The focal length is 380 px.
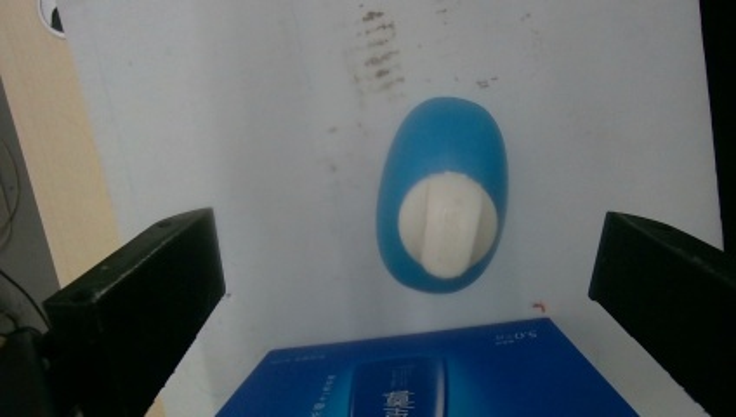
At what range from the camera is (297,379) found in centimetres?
27.8

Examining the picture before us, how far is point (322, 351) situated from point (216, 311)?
106 millimetres

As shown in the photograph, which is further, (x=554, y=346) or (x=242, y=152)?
(x=242, y=152)

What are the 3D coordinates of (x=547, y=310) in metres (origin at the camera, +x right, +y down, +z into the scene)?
(0.149, 0.084, 0.312)

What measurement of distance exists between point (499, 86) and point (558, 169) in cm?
8.1

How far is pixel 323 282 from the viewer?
32.9 cm

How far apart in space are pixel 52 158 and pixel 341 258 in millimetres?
300

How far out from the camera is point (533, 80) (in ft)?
0.961

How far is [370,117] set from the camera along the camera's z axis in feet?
1.013

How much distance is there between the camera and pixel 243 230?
331 mm

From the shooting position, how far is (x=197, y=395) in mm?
355

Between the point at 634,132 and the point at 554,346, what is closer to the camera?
the point at 554,346

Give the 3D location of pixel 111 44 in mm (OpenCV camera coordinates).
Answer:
(-223, -143, 325)

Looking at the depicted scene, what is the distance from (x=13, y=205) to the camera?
3.684ft

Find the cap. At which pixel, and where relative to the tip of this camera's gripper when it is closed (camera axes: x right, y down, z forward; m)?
(446, 225), offset (0.015, -0.002, 0.004)

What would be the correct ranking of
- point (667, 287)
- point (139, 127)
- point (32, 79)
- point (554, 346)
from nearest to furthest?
point (667, 287), point (554, 346), point (139, 127), point (32, 79)

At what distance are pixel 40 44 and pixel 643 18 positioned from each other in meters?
0.516

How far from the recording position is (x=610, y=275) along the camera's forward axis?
8.7cm
